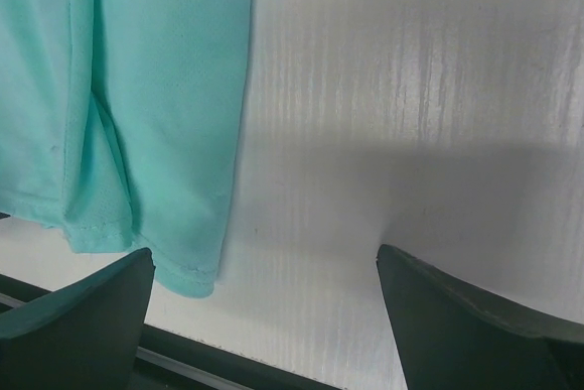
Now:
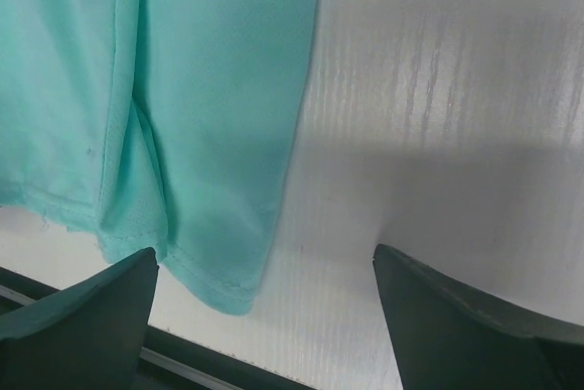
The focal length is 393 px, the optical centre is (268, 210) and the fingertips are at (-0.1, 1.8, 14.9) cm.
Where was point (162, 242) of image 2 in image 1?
[126, 231]
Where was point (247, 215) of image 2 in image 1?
[200, 201]
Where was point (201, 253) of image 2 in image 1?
[162, 240]
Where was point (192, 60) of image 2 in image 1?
[143, 58]
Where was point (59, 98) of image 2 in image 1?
[28, 99]
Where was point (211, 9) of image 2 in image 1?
[155, 8]
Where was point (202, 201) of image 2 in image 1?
[161, 190]
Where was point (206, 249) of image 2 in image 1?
[166, 236]
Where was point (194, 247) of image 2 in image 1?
[156, 235]
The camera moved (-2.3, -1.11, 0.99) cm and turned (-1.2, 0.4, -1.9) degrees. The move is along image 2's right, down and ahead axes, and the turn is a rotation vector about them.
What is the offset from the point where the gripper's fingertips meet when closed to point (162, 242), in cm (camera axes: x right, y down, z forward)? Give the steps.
In image 1: (126, 231)
Lens distortion: small
Corrected for the turn = (126, 231) rotated by (1.2, -0.4, 1.9) degrees = (123, 218)
Disparity in x = 123 − 162 = -39 px
Pixels from centre = 123 − 268 = -145 px
Depth = (focal length × move right − pixels from centre × move ahead) ÷ disparity = (393 × (-2.3) − (-145) × 0.99) ÷ (-39) = (-903.9 − (-143.55)) ÷ (-39) = -760.35 ÷ (-39) = 19.5 cm
Right of the camera = (x − centre x) × depth ÷ focal length = (162 − 268) × 19.5 ÷ 393 = -5.3 cm
Down from the camera = (y − centre y) × depth ÷ focal length = (242 − 210) × 19.5 ÷ 393 = 1.6 cm
From the fingertips = (right, down, depth) − fingertips = (-5.3, 1.6, 19.5) − (-0.1, 1.8, 14.9) = (-5.2, -0.2, 4.6) cm
Between the fingers? no
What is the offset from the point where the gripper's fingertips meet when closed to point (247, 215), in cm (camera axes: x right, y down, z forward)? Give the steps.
In image 1: (200, 201)
Lens distortion: small
Corrected for the turn = (200, 201) rotated by (1.2, -0.4, 1.9) degrees = (198, 190)
Disparity in x = 198 − 247 = -49 px
Pixels from centre = 198 − 268 = -70 px
Depth = (focal length × move right − pixels from centre × move ahead) ÷ disparity = (393 × (-2.3) − (-70) × 0.99) ÷ (-49) = (-903.9 − (-69.3)) ÷ (-49) = -834.6 ÷ (-49) = 17.0 cm
Right of the camera = (x − centre x) × depth ÷ focal length = (247 − 268) × 17.0 ÷ 393 = -0.9 cm
Down from the camera = (y − centre y) × depth ÷ focal length = (215 − 210) × 17.0 ÷ 393 = 0.2 cm
From the fingertips = (right, down, depth) − fingertips = (-0.9, 0.2, 17.0) − (-0.1, 1.8, 14.9) = (-0.8, -1.6, 2.1) cm
Between the fingers? no
